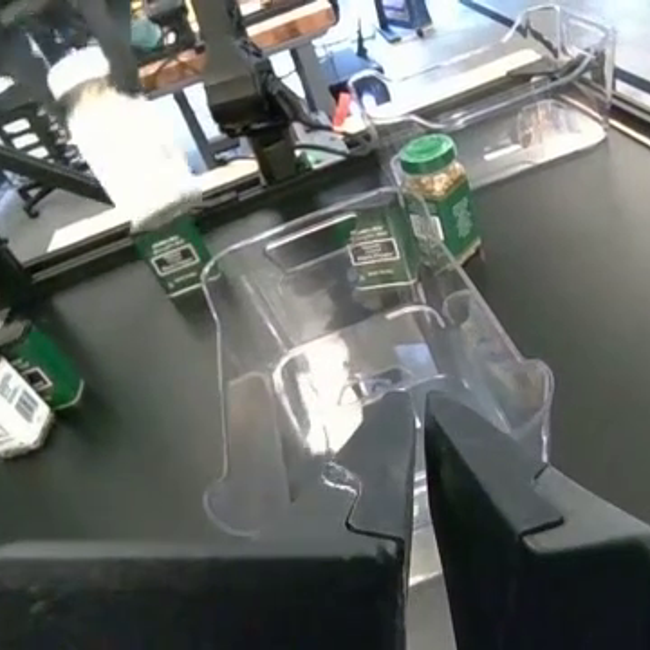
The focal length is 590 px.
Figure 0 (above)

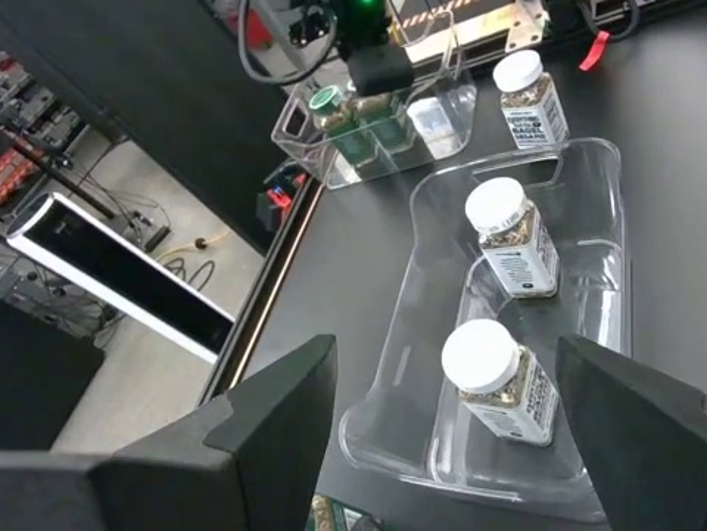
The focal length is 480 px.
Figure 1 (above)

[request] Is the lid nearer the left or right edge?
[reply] right
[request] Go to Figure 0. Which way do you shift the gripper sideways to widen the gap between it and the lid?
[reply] left
